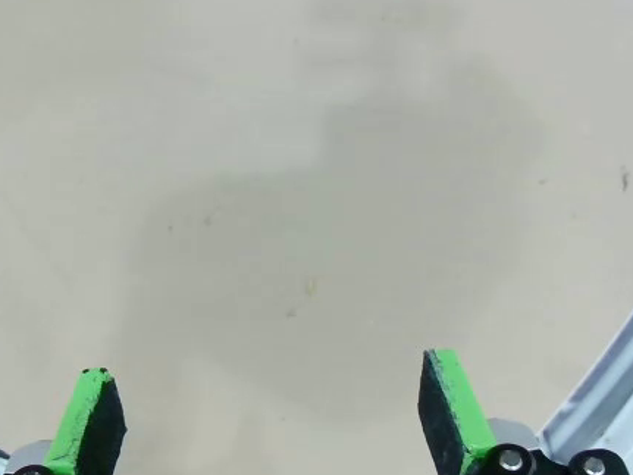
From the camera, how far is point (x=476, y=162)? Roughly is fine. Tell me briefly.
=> Point (x=476, y=162) sits about 322 mm away.
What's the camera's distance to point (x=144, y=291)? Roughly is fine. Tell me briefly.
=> Roughly 346 mm from the viewpoint.
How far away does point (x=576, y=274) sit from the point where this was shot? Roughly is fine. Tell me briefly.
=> I'd say 346 mm.
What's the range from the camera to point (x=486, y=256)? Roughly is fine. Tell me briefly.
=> Somewhere near 341 mm.
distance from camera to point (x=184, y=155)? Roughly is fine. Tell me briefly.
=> It's roughly 318 mm from the lens.
